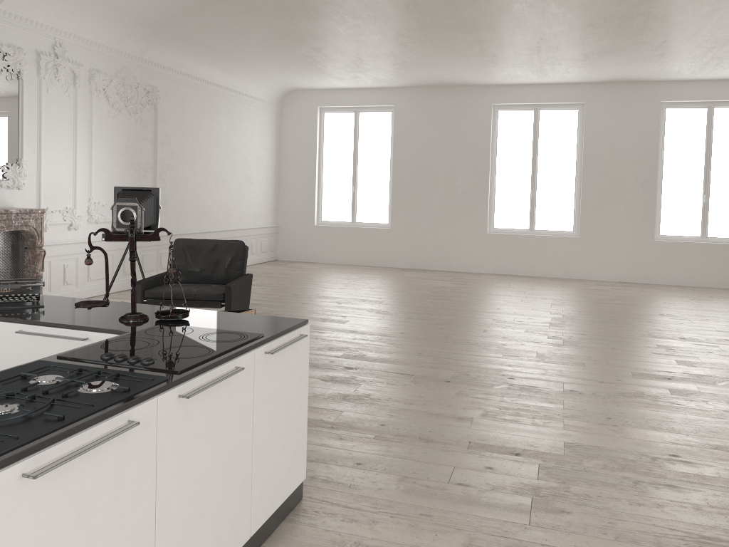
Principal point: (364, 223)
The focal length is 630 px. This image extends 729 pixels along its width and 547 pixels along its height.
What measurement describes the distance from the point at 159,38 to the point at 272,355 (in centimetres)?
800

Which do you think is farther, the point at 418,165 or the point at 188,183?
the point at 418,165

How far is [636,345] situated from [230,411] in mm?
5555

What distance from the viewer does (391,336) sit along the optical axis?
22.2 feet

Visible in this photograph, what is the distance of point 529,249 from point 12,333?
10927 millimetres

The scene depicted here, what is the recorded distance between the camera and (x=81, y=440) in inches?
63.1

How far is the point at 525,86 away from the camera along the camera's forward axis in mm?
12553

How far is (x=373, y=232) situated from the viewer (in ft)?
44.6

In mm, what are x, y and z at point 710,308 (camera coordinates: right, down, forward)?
(5068, 1255, 9227)

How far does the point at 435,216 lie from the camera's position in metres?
13.2

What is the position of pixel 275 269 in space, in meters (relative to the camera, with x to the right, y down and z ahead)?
(-1.75, 0.92, 12.45)

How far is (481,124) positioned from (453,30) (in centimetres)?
433

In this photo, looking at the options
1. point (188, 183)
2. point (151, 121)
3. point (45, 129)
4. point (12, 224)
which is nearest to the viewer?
point (12, 224)

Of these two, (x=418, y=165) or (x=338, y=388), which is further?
(x=418, y=165)

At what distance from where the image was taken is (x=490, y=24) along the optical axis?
8344mm

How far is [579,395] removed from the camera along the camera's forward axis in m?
4.87

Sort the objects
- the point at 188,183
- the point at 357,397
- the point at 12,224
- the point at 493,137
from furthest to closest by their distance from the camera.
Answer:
the point at 493,137 > the point at 188,183 > the point at 12,224 > the point at 357,397

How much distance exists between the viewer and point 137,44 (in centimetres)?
924

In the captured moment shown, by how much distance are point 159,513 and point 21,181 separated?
6584 mm

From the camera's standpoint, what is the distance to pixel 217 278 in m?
6.87

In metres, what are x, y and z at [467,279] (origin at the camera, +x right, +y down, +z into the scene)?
(1.92, 1.06, 11.77)

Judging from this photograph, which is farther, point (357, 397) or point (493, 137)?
point (493, 137)

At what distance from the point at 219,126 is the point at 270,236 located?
3138 mm
